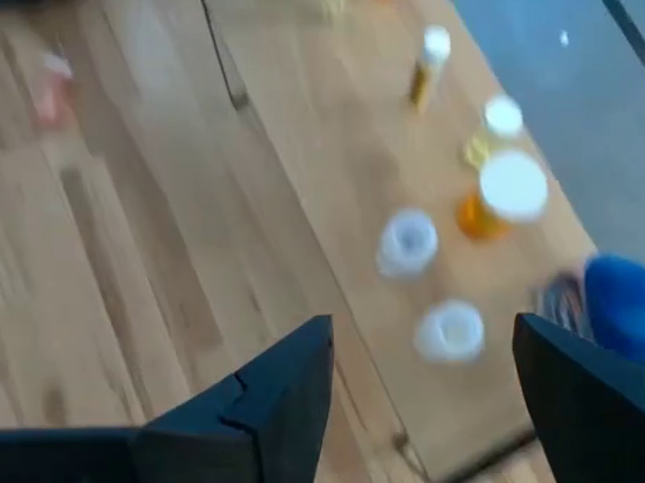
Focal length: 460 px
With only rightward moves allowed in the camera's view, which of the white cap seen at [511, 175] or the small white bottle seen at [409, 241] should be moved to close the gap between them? the small white bottle
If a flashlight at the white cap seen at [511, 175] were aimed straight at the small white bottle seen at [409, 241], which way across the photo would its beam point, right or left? left
